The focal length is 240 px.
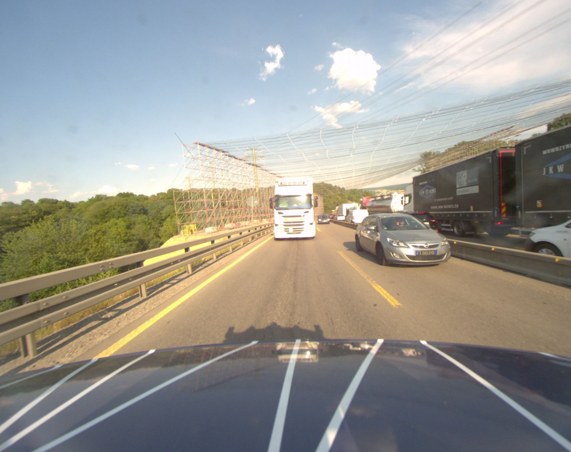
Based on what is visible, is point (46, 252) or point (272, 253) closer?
point (272, 253)

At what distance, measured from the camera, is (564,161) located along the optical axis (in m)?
7.10

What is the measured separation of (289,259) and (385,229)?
3.89 metres

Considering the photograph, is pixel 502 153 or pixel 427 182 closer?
pixel 502 153

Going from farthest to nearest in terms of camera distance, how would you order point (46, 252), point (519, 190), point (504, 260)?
point (46, 252)
point (519, 190)
point (504, 260)

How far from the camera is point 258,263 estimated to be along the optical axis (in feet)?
28.3

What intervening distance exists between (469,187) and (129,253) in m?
78.1

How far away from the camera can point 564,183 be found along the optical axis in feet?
23.4

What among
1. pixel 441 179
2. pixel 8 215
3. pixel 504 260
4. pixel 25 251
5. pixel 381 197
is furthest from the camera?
pixel 8 215

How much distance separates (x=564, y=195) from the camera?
23.6 ft

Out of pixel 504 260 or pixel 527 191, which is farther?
pixel 527 191

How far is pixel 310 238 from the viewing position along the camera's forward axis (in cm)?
1592

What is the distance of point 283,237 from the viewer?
46.6 feet

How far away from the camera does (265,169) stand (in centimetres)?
7511

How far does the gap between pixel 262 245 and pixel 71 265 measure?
34213 mm

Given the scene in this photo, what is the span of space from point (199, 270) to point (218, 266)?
25.1 inches

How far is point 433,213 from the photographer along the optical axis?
14.6m

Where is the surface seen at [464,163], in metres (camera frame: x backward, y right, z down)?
(-11.49, 8.91, -3.10)

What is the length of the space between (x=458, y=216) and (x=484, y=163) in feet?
9.84

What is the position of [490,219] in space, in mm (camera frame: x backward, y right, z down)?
(-10148, 9016, -260)

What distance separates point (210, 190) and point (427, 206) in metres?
38.3

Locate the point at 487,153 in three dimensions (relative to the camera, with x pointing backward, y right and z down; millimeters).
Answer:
(-10107, 8914, -3192)

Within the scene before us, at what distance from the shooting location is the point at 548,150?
7514mm
